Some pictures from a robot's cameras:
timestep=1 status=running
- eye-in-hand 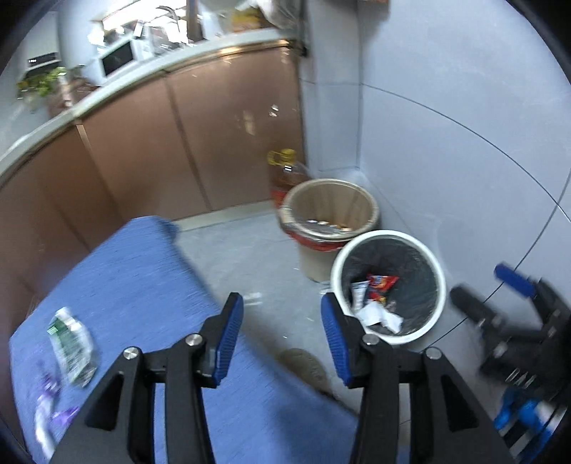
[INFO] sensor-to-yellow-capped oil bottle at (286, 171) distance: 0.782 m
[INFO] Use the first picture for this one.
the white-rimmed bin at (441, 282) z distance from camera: 0.363 m
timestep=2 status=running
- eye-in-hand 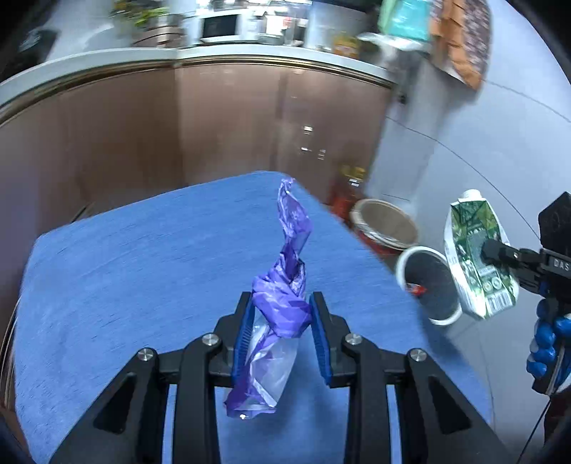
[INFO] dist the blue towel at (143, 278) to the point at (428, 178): 0.927 m
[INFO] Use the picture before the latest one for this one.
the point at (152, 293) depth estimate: 0.246 m
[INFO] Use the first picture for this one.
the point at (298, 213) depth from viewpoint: 0.672 m
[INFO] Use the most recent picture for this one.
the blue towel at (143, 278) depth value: 0.239 m
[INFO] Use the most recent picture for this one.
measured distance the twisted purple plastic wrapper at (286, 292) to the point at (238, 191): 0.322 m
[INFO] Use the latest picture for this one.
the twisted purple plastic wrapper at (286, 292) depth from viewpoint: 0.107 m
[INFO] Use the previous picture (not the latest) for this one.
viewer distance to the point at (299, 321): 0.681 m
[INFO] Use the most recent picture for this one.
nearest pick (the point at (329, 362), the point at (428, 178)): the point at (329, 362)
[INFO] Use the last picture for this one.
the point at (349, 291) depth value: 0.265 m
